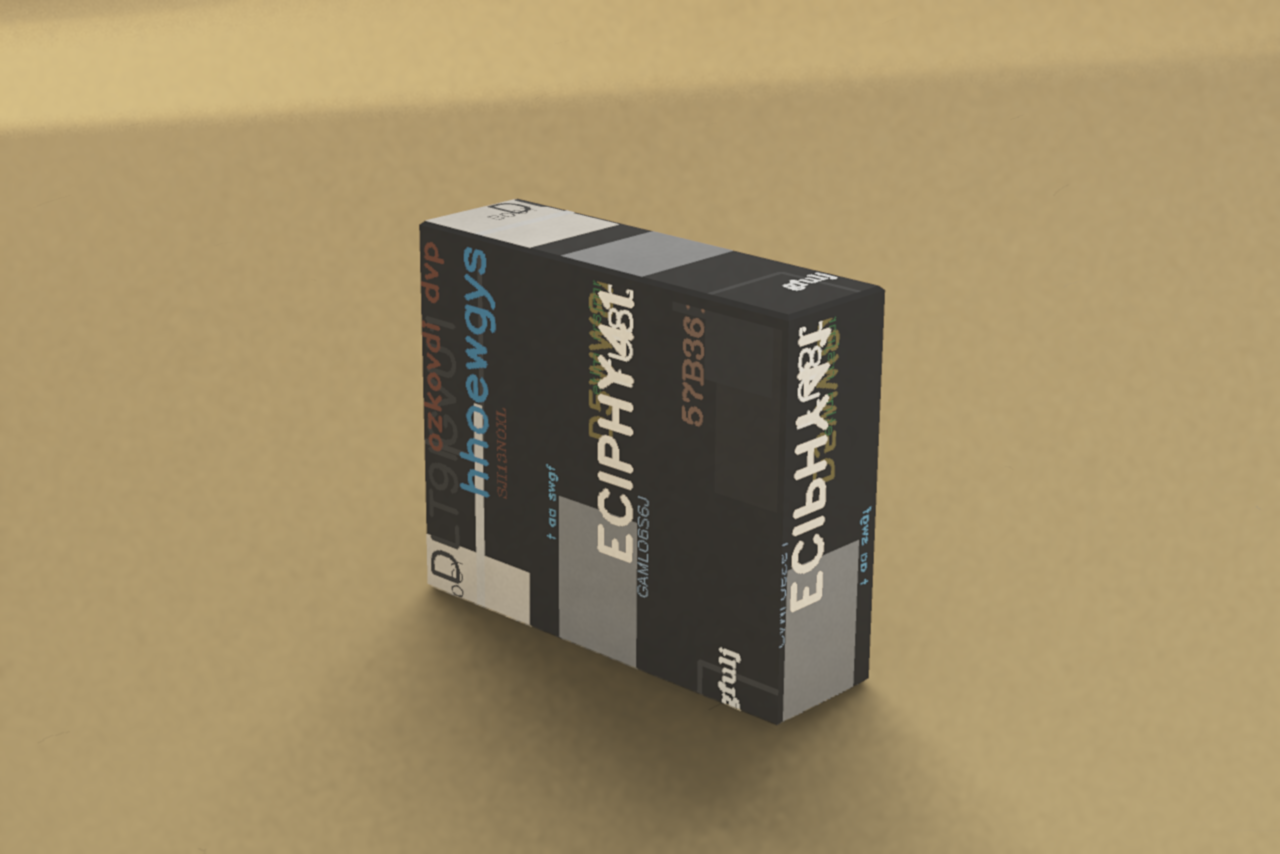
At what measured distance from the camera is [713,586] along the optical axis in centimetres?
42.4

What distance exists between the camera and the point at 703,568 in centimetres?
42.5

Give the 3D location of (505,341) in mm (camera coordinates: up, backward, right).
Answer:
(16, -447, -25)

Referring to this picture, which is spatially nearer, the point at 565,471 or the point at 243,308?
the point at 565,471

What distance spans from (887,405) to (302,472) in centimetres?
14.6

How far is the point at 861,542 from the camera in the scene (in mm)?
428

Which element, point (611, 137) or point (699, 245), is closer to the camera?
point (699, 245)

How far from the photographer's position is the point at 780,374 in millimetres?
401

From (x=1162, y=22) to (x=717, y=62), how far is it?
238 millimetres

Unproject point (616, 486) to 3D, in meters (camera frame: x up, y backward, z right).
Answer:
(-0.011, -0.435, -0.004)

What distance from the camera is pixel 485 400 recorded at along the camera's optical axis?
45.5 centimetres

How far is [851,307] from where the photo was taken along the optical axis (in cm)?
40.9

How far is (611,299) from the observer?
42.5 centimetres

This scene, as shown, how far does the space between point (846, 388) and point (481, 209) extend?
0.090 metres

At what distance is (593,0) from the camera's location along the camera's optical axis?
1170mm

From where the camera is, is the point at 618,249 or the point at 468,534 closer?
the point at 618,249

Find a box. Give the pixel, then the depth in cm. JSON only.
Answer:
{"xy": [654, 449], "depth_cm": 42.6}

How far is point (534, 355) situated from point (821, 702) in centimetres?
8.2
